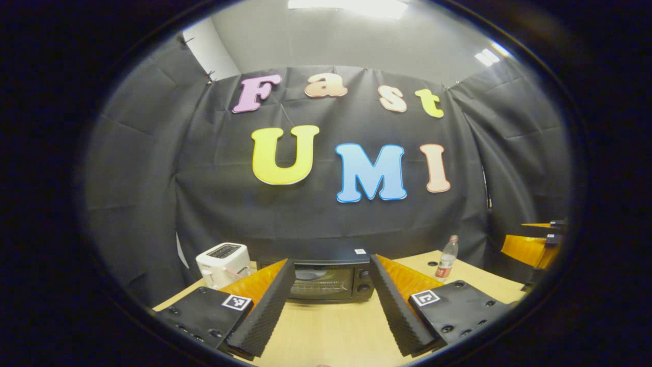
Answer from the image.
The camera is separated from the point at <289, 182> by 76.9 cm.
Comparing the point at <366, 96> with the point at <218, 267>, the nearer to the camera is the point at <218, 267>.
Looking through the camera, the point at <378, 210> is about 77.9 cm away.
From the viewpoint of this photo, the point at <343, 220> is 77.1 cm away.
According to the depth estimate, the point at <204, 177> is 73.3 cm from the camera.
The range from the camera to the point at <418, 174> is 80.5 cm.
